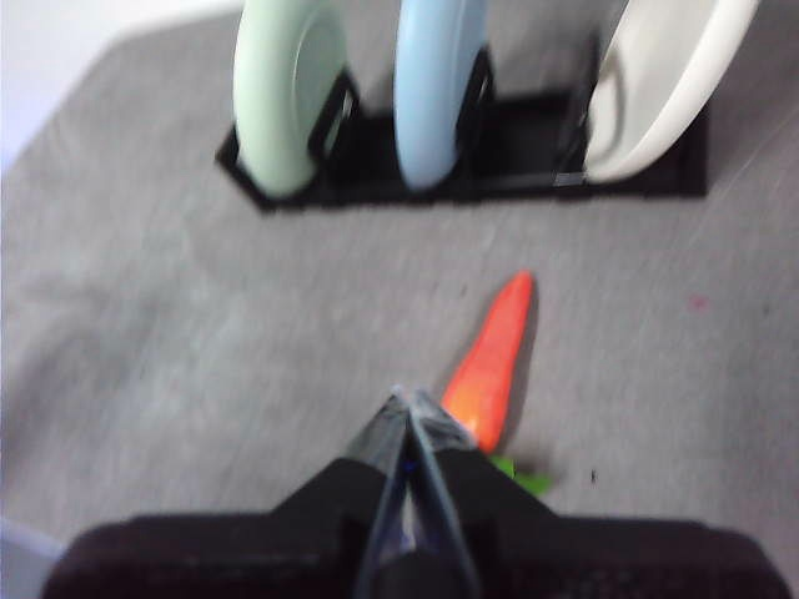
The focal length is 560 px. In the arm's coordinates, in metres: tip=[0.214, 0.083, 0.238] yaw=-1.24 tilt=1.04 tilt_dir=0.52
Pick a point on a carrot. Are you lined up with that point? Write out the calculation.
Carrot: at (478, 392)
Spot straight below the gripper: (537, 585)
Error right in the image ≈ -0.017 m
Error up in the image ≈ 0.099 m
Image right, in the arm's axes = (cos(yaw), sin(yaw)) = (cos(-1.24), sin(-1.24)) = (0.325, -0.946)
Image up, in the arm's axes = (-sin(yaw), cos(yaw)) = (0.946, 0.325)
Move = error right × image right + error up × image up = -0.017 × (0.325, -0.946) + 0.099 × (0.946, 0.325) = (0.088, 0.048) m
Target = tip + move = (0.214, 0.083) + (0.088, 0.048) = (0.302, 0.131) m
Distance to move = √(0.088² + 0.048²) = 0.100 m
Lined up (within 0.02 m)? 0.100 ≥ 0.02, so no
